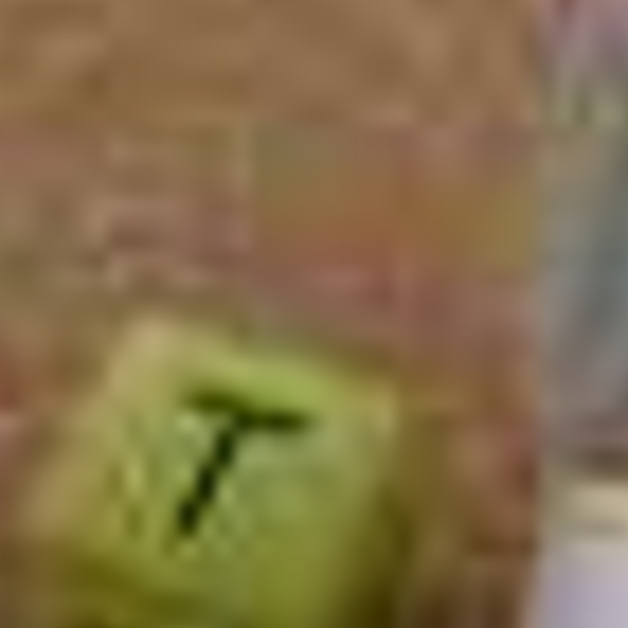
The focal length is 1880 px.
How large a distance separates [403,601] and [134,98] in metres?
0.098

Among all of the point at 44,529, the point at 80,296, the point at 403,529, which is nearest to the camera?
the point at 44,529

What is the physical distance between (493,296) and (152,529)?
0.087m

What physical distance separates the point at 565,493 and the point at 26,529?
0.199 m

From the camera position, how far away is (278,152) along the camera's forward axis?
0.952 ft

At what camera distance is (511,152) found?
0.962ft

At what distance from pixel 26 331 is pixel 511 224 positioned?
0.243ft

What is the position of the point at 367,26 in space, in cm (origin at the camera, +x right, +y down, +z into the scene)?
(0.9, -4.7, 31.1)

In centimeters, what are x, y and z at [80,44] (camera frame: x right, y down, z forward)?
(-3.8, -4.4, 30.3)

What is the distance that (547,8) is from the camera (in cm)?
31.6

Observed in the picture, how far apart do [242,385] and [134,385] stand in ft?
0.041

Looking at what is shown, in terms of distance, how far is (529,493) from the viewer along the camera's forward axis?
9.90 inches

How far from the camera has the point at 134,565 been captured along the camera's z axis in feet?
0.655

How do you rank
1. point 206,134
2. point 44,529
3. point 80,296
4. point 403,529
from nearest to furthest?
point 44,529, point 403,529, point 80,296, point 206,134

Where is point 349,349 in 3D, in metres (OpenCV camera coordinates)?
(0.005, 0.005, 0.265)

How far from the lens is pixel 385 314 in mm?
270

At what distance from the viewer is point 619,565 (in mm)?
376

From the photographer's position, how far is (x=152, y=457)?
0.685 feet

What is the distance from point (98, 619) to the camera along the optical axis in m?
0.210

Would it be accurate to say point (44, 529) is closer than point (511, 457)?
Yes

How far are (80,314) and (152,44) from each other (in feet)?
0.192

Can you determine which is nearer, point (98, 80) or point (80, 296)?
point (80, 296)

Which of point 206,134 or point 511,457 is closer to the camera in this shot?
point 511,457
